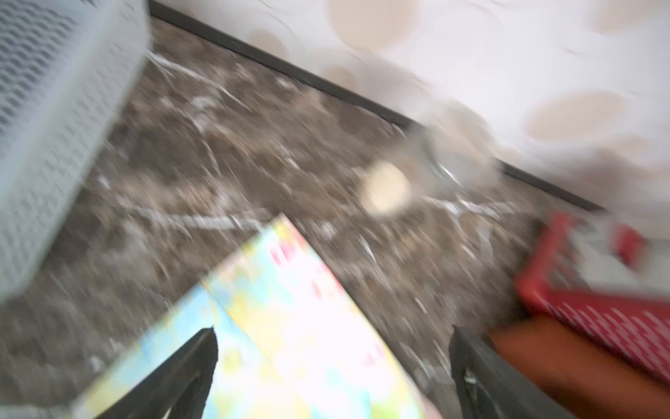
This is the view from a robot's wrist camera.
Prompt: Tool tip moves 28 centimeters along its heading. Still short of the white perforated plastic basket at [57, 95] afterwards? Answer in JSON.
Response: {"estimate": false}

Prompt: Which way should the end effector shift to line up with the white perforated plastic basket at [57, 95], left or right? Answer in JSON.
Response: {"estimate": "left"}

